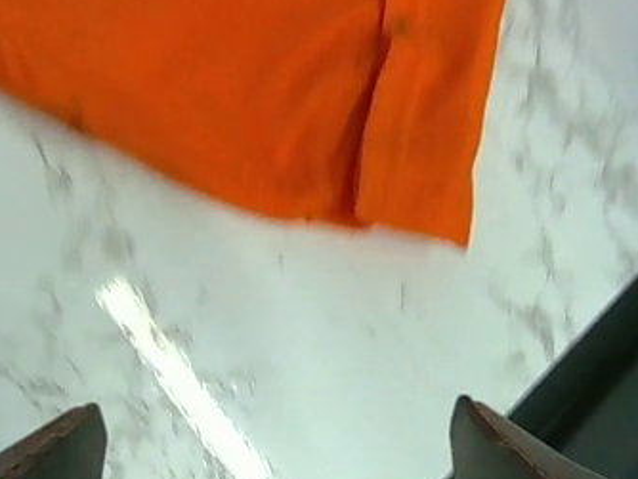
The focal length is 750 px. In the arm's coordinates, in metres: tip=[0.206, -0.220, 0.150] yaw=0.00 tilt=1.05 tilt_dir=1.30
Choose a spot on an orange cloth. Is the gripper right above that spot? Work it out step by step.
Orange cloth: at (274, 33)
Going straight down, the gripper lands at: (116, 417)
Offset right in the image ≈ 0.059 m
Offset up in the image ≈ 0.157 m
Image right, in the arm's axes = (cos(yaw), sin(yaw)) = (cos(0.00), sin(0.00)) = (1.000, 0.000)
Image up, in the arm's axes = (-sin(yaw), cos(yaw)) = (0.000, 1.000)
Move = offset right × image right + offset up × image up = 0.059 × (1.000, 0.000) + 0.157 × (0.000, 1.000) = (0.059, 0.157) m
Goal = tip + move = (0.206, -0.220) + (0.059, 0.157) = (0.265, -0.063) m
Distance to move = √(0.059² + 0.157²) = 0.168 m
Lined up (within 0.02 m)? 0.168 ≥ 0.02, so no
